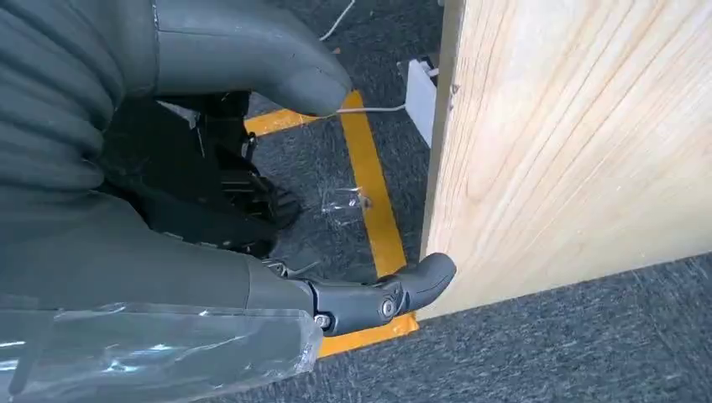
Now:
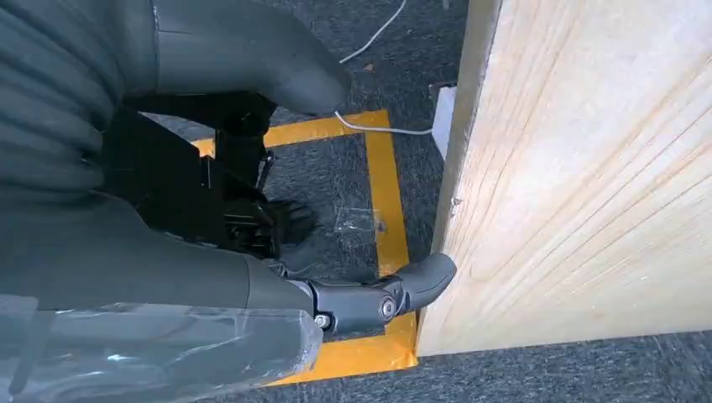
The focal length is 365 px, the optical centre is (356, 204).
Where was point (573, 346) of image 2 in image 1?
[562, 290]
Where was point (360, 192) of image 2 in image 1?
[343, 172]
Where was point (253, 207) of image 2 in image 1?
[248, 174]
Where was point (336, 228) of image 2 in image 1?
[323, 210]
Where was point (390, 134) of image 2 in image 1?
[365, 114]
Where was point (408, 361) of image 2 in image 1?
[409, 326]
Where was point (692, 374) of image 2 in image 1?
[669, 301]
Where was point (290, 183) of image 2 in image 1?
[271, 172]
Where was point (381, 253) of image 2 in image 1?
[370, 228]
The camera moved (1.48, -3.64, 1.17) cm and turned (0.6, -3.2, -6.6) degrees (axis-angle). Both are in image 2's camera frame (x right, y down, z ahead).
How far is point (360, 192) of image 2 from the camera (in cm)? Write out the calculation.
Match in image 1: (343, 172)
Lens distortion: small
Without the rotation = (343, 172) rotated by (-0.6, 3.2, 6.6) degrees = (367, 176)
Shift in y = 176 - 192 = -16 px
Pixels from centre = 176 - 204 = -28 px
Depth = (focal length × move down - pixels from centre × move ahead) / shift = (365 × (-3.64) - (-28) × 1.17) / (-16) = (-1328.6 - (-32.76)) / (-16) = -1295.84 / (-16) = 81.0 cm
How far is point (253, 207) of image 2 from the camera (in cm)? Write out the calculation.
Match in image 1: (248, 174)
Lens distortion: small
Without the rotation = (248, 174) rotated by (-0.6, 3.2, 6.6) degrees = (274, 167)
Shift in y = 167 - 207 = -40 px
Pixels from centre = 167 - 204 = -37 px
Depth = (focal length × move down - pixels from centre × move ahead) / shift = (365 × (-3.64) - (-37) × 1.17) / (-40) = (-1328.6 - (-43.29)) / (-40) = -1285.31 / (-40) = 32.1 cm
